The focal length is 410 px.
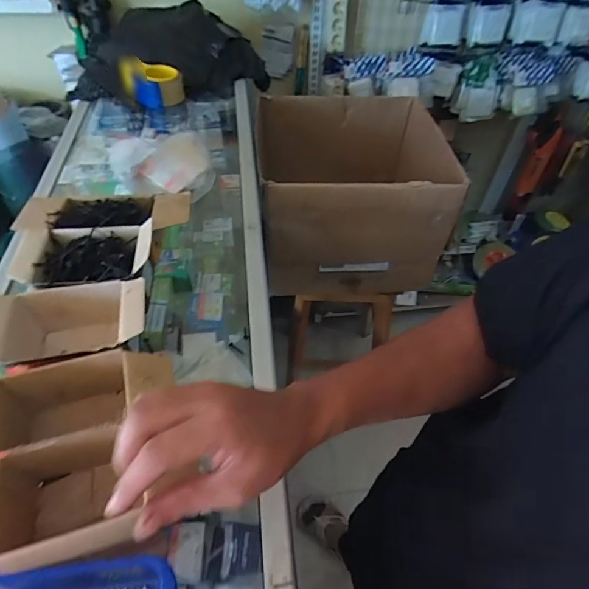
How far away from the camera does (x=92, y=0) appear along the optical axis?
4.136ft

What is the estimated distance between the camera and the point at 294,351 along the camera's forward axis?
2.115 m

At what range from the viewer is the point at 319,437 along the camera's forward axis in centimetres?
33.0

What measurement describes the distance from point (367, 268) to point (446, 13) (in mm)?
977

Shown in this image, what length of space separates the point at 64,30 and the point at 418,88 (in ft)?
3.901

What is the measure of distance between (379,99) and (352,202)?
480mm

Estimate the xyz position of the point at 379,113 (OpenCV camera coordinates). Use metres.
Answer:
(0.250, -0.532, 1.209)

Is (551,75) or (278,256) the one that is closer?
(278,256)

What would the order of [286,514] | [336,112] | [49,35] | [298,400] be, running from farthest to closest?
1. [49,35]
2. [336,112]
3. [286,514]
4. [298,400]

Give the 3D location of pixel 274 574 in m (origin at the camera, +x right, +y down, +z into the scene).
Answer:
(-0.018, 0.252, 0.372)

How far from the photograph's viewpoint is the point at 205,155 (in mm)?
817

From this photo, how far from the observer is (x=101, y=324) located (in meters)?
0.538

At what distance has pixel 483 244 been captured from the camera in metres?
2.076

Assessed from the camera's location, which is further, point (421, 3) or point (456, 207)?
point (421, 3)

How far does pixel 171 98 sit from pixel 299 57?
2.464ft

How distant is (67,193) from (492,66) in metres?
1.440

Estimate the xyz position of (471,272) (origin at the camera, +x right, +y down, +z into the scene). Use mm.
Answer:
(888, -108, 2054)

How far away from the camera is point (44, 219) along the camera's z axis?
0.586 m

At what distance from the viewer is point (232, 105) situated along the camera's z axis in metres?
1.210

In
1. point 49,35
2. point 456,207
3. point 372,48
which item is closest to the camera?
point 456,207

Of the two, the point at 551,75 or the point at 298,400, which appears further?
the point at 551,75

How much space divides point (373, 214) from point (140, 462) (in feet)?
2.410

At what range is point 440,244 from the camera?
98.8 centimetres
